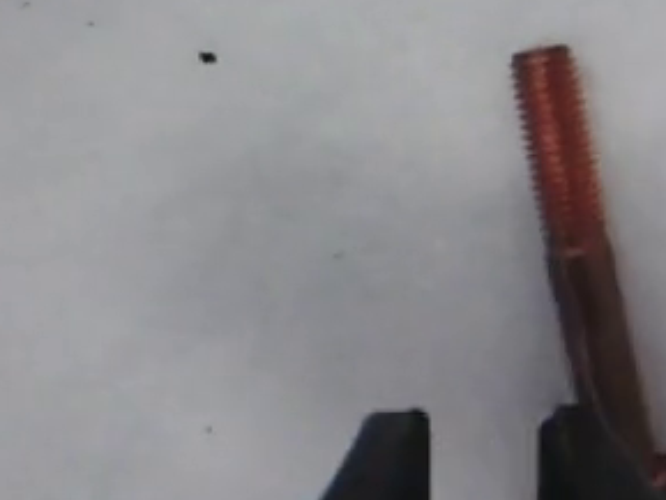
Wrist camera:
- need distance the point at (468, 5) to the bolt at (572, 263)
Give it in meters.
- 0.040 m
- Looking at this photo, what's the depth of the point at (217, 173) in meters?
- 0.173 m
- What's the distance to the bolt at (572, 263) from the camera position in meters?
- 0.160 m
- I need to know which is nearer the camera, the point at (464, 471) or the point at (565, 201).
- The point at (565, 201)
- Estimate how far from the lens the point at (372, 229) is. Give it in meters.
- 0.173 m
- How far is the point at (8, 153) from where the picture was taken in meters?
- 0.176 m
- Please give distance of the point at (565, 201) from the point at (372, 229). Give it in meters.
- 0.031 m
